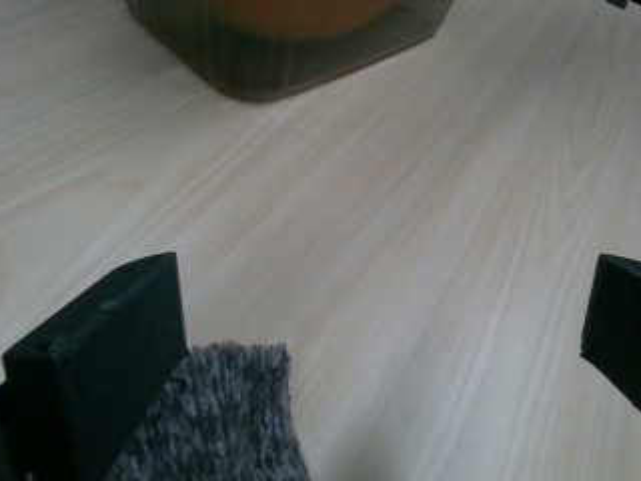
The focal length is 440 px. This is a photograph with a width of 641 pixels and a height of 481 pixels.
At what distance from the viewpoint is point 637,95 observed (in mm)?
328

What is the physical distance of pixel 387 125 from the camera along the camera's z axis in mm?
246

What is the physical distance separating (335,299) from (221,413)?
6.7cm

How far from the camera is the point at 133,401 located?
0.237ft

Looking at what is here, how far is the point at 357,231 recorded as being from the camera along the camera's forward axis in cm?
19.6

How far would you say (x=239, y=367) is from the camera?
128mm

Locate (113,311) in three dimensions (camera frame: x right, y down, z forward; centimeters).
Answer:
(-3.1, 1.1, 6.8)

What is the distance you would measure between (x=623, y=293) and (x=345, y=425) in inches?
3.95

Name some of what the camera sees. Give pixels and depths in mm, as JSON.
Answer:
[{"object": "grey knitted cloth", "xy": [221, 421], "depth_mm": 119}]

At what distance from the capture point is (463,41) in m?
0.325

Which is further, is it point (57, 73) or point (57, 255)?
point (57, 73)

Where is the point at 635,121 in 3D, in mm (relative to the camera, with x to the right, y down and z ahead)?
(231, -87, 303)

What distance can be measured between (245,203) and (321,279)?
49mm

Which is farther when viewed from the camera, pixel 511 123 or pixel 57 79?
pixel 511 123

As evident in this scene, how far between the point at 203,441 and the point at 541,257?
0.173 metres

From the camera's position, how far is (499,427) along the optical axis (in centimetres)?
15.3

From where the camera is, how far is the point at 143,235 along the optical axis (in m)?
0.176

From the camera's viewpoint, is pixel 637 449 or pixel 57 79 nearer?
pixel 637 449
